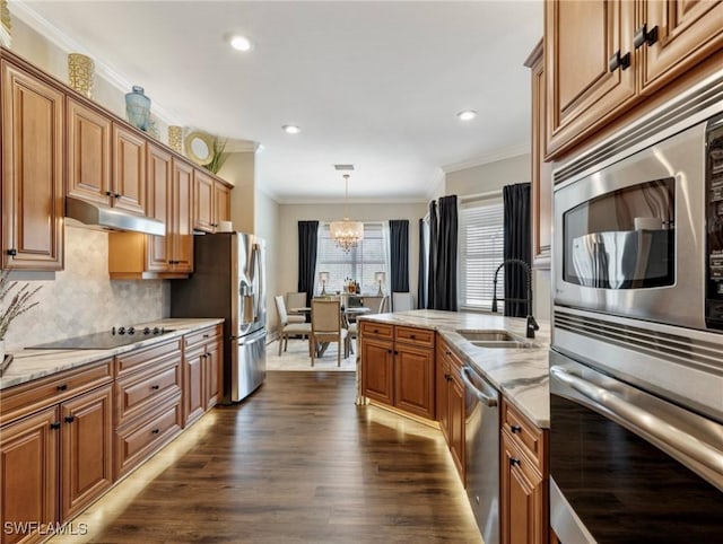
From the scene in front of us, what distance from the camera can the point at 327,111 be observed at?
11.6ft

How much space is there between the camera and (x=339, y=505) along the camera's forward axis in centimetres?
217

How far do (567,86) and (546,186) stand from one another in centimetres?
76

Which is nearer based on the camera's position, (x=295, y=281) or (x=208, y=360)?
(x=208, y=360)

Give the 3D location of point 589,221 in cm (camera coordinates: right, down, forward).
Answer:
(53, -12, 88)

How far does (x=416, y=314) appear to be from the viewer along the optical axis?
13.4 ft

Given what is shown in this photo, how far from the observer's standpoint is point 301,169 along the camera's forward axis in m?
5.55

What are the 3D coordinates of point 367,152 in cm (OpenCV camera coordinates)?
(8, -151, 477)

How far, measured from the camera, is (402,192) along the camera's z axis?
7.13 meters

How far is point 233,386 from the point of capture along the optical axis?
3777 millimetres

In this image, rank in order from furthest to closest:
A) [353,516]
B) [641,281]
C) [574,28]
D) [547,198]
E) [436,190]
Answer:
1. [436,190]
2. [353,516]
3. [547,198]
4. [574,28]
5. [641,281]

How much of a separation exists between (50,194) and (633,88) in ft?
8.58

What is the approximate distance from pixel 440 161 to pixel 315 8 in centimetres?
314

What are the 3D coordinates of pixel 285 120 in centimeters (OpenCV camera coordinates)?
(-76, -151, 374)

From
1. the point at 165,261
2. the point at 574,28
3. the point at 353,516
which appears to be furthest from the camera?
the point at 165,261

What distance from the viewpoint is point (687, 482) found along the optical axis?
603 mm

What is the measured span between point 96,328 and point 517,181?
14.4 ft

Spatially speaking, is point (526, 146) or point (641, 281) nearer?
point (641, 281)

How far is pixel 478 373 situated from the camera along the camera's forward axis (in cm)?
185

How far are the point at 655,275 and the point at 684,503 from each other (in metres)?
0.37

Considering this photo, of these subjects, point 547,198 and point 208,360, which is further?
point 208,360

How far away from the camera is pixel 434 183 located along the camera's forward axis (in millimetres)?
6141

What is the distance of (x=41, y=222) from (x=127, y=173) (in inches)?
34.0
